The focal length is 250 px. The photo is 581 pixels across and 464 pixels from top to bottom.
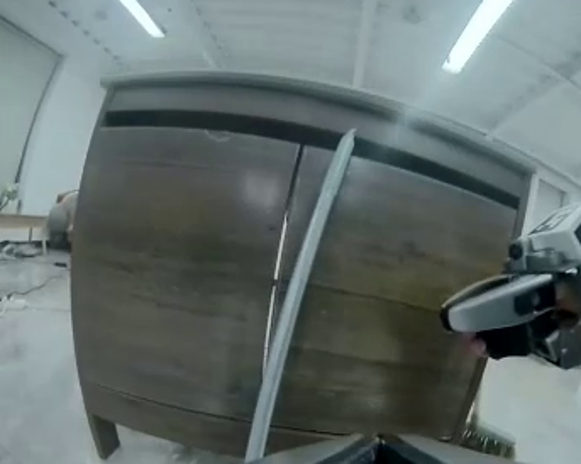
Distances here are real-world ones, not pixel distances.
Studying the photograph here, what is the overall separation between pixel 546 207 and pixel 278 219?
4.69 metres

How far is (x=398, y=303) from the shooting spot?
0.36 m

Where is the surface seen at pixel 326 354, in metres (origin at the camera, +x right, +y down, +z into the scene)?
(0.048, 0.190, 0.368)

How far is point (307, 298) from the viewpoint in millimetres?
379

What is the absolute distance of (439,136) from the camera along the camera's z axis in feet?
1.19

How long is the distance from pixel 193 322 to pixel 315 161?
308 mm

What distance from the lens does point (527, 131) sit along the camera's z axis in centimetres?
254.8

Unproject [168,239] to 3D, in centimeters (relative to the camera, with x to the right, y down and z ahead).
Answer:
(-19.1, 0.6, 41.6)

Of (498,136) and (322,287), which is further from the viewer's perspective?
(498,136)

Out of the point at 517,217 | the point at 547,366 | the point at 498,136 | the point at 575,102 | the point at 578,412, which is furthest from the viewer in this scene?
the point at 498,136

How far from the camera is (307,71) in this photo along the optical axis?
3440mm

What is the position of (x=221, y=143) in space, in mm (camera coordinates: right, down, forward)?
(-108, -136, 416)

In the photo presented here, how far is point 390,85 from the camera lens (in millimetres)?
3185

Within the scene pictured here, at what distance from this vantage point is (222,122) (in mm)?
419

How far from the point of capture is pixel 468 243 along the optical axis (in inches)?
13.72

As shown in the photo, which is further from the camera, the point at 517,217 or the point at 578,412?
the point at 578,412

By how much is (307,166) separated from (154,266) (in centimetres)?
28.1

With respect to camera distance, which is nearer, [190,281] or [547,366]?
[190,281]

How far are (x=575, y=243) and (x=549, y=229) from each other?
0.128 ft

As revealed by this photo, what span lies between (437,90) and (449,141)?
3432 mm

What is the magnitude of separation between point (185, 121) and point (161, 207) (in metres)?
0.14

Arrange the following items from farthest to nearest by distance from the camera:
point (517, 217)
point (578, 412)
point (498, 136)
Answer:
1. point (498, 136)
2. point (578, 412)
3. point (517, 217)

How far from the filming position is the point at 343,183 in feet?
1.26
